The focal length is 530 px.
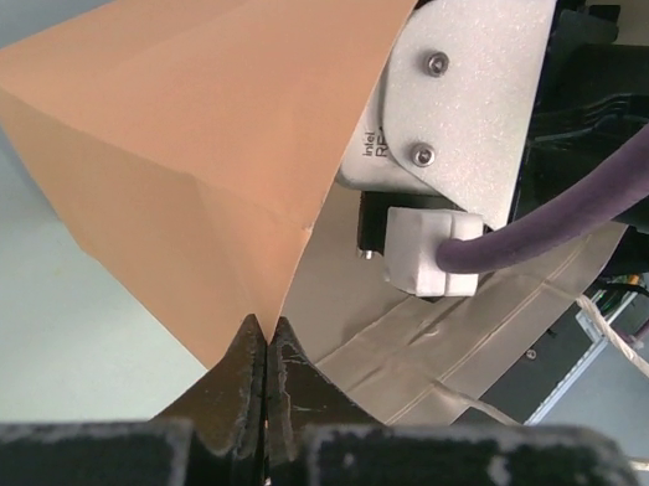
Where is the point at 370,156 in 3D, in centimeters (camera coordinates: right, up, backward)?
(1.1, 2.0, -13.0)

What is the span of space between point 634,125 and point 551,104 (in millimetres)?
24

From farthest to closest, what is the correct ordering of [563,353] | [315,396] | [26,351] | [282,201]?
[563,353]
[26,351]
[282,201]
[315,396]

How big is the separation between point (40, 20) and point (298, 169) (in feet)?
1.116

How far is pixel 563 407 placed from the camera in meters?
0.500

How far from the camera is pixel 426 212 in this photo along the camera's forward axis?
0.116 m

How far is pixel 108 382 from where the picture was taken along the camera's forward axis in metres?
0.338

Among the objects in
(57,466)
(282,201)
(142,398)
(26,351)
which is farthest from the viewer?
(142,398)

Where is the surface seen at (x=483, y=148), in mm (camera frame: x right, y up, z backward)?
(36, 22, -127)

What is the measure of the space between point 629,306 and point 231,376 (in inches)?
21.73

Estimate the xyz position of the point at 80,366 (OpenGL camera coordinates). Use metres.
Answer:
(-0.160, -0.081, -0.331)

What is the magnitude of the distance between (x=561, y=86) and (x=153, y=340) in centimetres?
28.6

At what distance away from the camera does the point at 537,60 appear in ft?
0.401

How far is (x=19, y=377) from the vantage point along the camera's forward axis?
0.314m

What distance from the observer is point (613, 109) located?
0.551 feet

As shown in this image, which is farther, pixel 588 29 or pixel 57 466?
pixel 588 29

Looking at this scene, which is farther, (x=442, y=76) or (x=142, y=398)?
(x=142, y=398)

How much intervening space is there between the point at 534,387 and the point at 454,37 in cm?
43.0

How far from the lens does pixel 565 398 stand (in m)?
0.503

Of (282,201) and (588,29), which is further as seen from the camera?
(588,29)

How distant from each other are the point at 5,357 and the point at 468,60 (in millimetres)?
320

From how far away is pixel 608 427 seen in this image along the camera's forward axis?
20.51 inches

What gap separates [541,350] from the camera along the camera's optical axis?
492 mm
